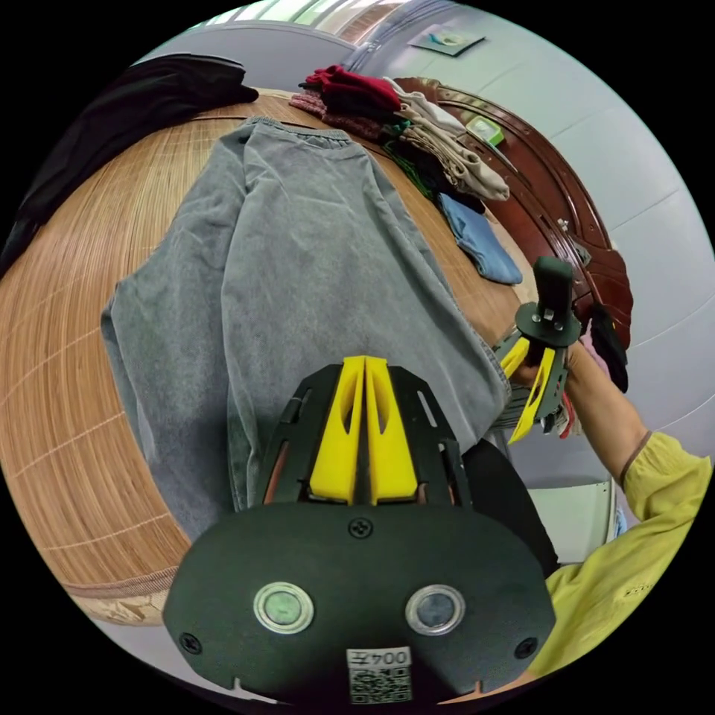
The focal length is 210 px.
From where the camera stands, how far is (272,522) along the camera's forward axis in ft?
0.148

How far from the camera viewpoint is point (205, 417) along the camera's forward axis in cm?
9.8

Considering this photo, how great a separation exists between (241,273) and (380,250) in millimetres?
171

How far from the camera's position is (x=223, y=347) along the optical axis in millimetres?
116

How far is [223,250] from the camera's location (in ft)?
0.428

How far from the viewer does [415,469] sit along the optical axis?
0.067 meters

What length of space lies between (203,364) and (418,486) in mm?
127

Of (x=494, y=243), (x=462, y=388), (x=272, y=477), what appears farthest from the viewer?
(x=494, y=243)

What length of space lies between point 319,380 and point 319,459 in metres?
0.043

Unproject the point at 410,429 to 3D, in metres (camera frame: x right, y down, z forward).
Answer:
(0.020, 0.026, 0.081)

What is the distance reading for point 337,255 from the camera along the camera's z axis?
19.8 centimetres

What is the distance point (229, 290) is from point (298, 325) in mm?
57

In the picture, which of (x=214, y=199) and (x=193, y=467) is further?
(x=214, y=199)

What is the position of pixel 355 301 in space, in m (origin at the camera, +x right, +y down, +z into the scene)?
(-0.005, -0.060, 0.192)

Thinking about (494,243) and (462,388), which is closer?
(462,388)

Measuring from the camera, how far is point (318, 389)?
0.320 feet

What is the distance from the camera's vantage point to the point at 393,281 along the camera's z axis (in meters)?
0.233

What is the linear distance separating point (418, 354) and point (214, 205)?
9.74 inches

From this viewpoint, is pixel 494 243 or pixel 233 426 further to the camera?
pixel 494 243

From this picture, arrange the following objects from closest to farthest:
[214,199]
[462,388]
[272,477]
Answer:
[272,477], [214,199], [462,388]

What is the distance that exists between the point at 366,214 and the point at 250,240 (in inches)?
7.00

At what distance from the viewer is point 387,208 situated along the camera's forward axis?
256 millimetres

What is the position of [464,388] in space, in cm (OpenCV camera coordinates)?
(12.2, 2.7, 23.2)
